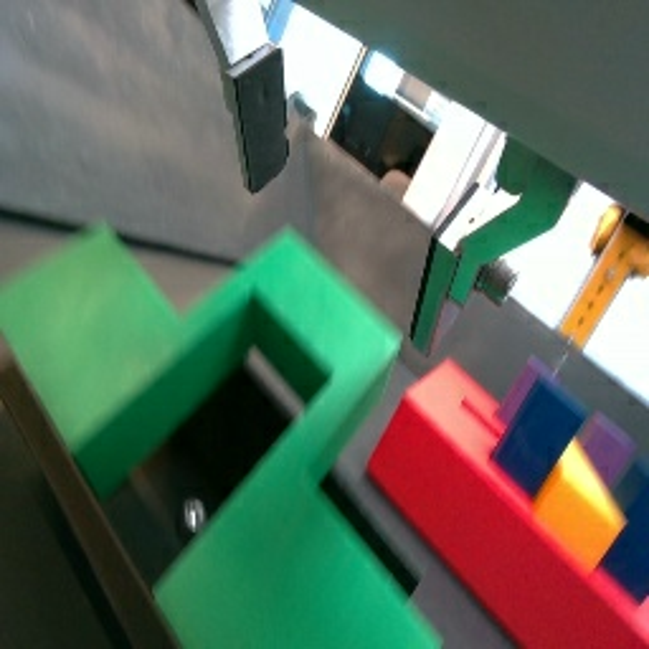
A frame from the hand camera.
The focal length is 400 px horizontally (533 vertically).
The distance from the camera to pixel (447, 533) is 0.255m.
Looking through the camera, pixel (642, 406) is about 0.463m away.
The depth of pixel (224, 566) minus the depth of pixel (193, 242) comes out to -0.273m.
